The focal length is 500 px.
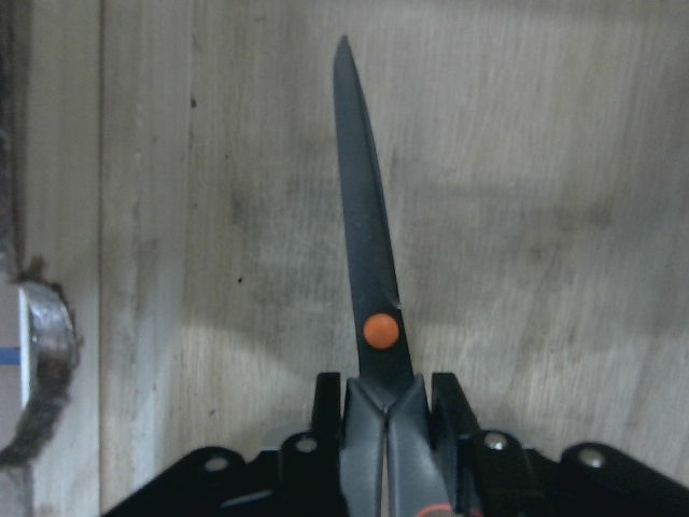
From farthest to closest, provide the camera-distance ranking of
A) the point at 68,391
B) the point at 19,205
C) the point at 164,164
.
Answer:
1. the point at 164,164
2. the point at 68,391
3. the point at 19,205

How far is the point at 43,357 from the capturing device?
0.111 meters

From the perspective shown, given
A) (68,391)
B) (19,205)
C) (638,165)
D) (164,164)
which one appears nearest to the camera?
(19,205)

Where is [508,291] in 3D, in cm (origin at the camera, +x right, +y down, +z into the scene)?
(5.3, 1.1, 16.5)

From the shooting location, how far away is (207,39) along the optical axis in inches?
5.86

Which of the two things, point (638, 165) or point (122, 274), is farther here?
point (638, 165)

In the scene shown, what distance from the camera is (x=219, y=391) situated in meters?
0.170

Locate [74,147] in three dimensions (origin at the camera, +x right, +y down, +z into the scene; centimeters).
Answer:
(-5.9, -2.4, 10.7)

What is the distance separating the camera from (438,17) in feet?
0.490

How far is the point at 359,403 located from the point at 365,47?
10.5cm

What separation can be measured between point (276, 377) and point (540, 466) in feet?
0.292

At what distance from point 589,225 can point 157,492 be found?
14.3cm

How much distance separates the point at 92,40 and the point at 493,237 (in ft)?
0.403

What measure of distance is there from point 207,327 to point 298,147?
0.219 feet

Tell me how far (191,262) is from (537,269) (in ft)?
0.371

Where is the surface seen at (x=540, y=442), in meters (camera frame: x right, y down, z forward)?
(0.067, 0.065, 0.175)

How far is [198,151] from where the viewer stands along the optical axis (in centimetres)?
15.5

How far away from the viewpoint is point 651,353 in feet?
0.556

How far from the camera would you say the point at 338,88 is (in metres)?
0.146

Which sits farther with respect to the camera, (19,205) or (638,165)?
(638,165)

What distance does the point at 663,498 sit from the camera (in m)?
0.093

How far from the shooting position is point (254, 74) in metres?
0.152

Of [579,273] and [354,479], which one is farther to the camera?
[579,273]
